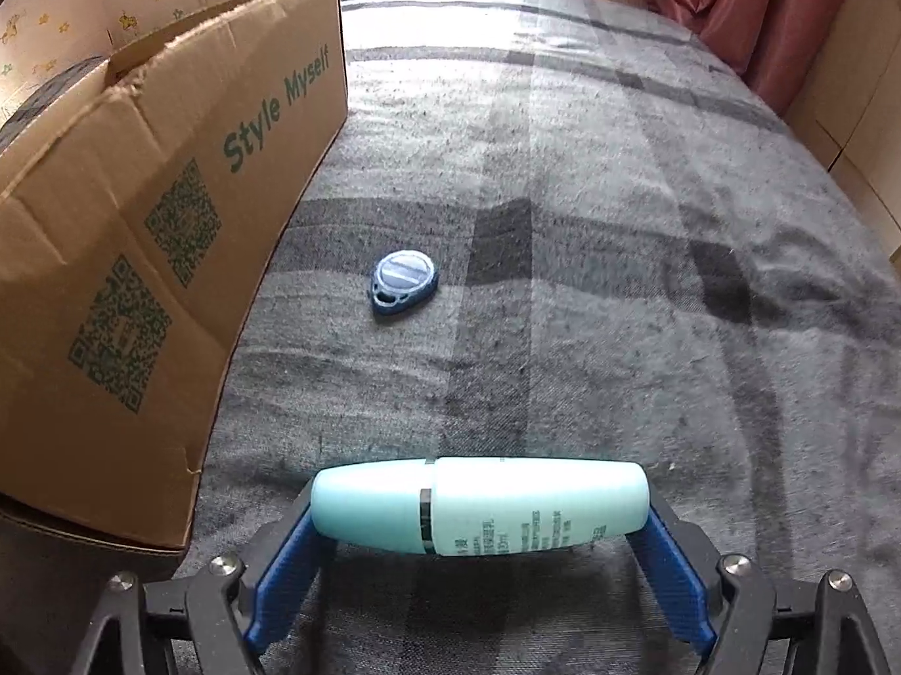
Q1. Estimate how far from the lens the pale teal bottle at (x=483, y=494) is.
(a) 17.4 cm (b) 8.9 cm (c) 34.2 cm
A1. b

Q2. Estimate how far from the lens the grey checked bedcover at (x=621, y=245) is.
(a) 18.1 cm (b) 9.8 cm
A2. a

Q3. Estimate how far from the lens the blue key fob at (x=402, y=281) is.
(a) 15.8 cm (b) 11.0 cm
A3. a

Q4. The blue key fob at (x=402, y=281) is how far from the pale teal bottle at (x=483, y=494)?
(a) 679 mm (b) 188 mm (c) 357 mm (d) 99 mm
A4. d

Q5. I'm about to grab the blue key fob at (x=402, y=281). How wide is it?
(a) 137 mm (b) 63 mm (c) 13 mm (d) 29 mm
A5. d

